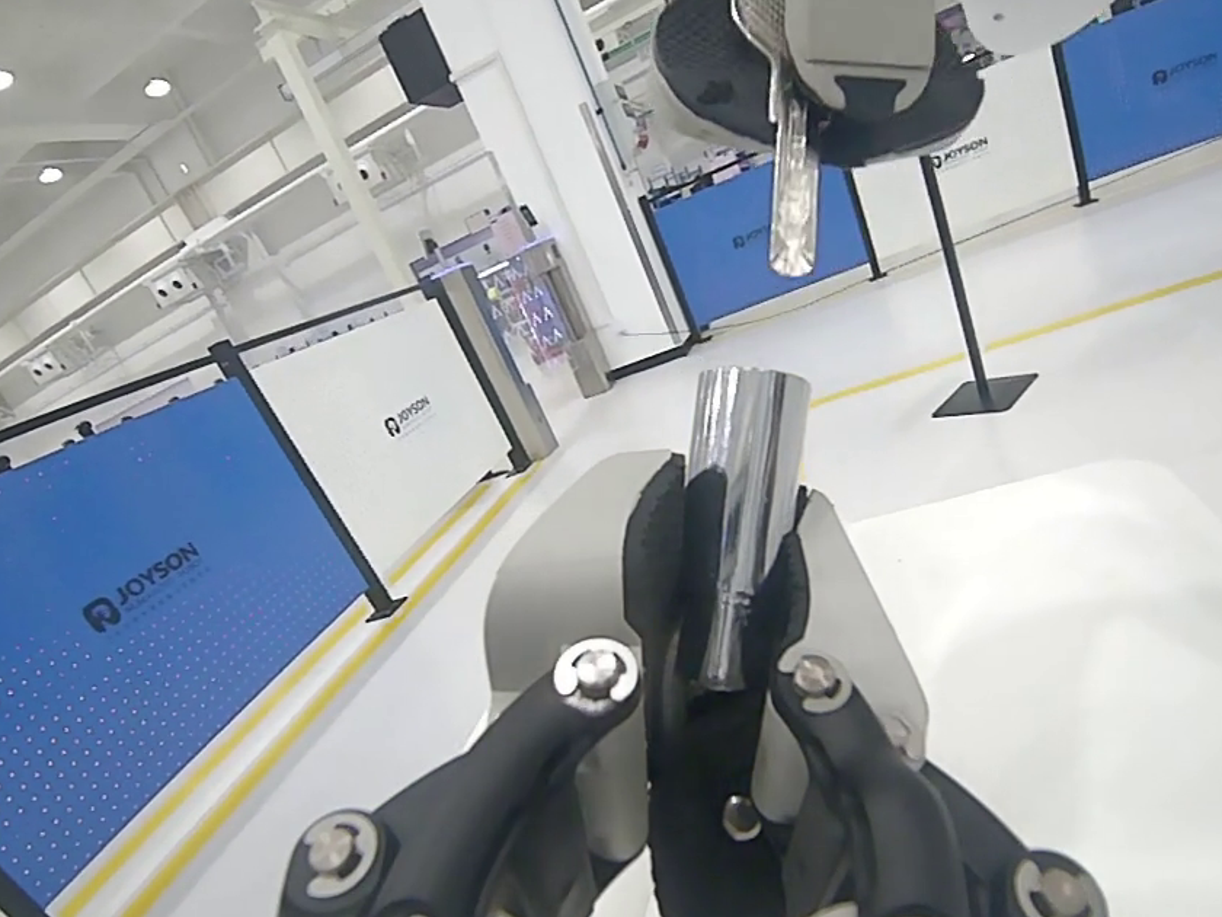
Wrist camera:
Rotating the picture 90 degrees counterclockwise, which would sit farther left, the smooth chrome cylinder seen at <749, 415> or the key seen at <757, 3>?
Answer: The key
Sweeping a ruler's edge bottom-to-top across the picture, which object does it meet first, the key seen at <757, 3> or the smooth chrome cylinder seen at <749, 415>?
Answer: The smooth chrome cylinder
